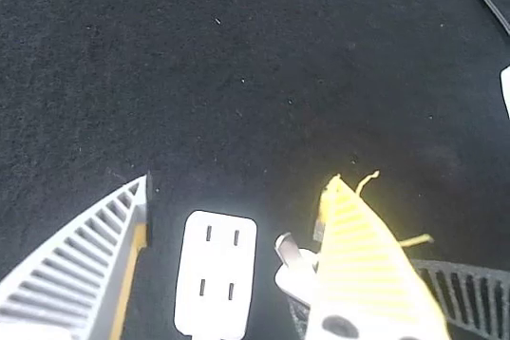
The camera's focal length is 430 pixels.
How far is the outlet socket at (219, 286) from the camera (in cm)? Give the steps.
Physical span: about 3.1 cm
Endpoints: (176, 280), (252, 291)
Span in pixels = sqrt((252 - 176)^2 + (291 - 280)^2) = 77 px
Distance from the camera = focal length * physical span / span in pixels = 430 * 3.1 / 77 = 17.3 cm
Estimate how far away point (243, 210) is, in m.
0.210
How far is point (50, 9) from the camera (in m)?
0.241
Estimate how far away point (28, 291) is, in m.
0.082
